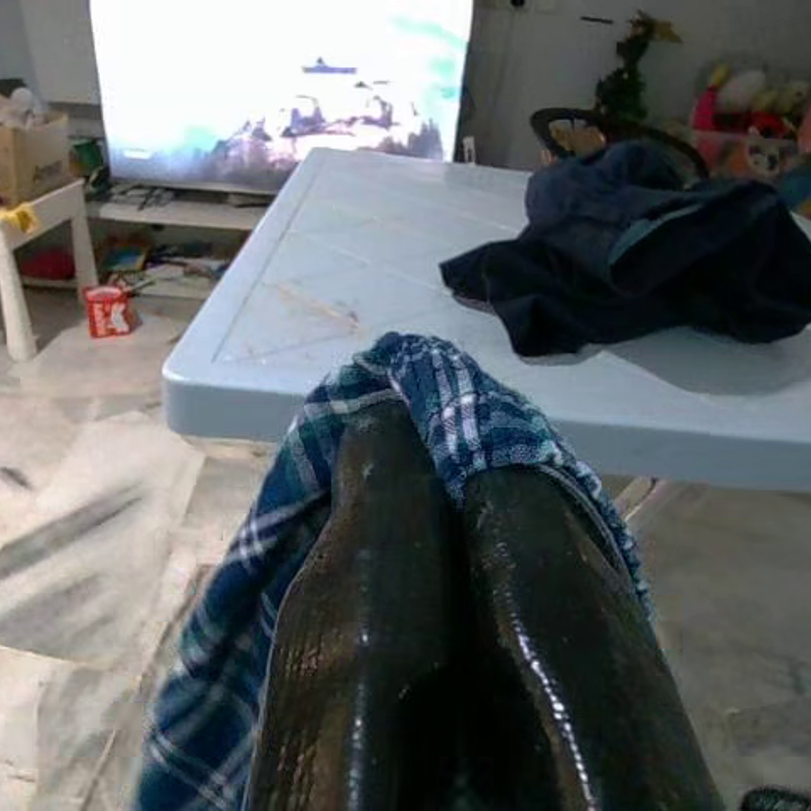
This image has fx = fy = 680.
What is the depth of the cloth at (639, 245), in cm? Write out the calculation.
Real size ~ 27.1 cm
Edges: (462, 255), (805, 236)
Apparent size = sqrt((805 - 462)**2 + (255 - 236)**2) = 344 px
Depth = focal length * real size / apparent size = 680 * 27.1 / 344 = 53.6 cm
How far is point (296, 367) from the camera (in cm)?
46.2
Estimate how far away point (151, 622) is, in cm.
110.8
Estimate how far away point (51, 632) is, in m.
1.073
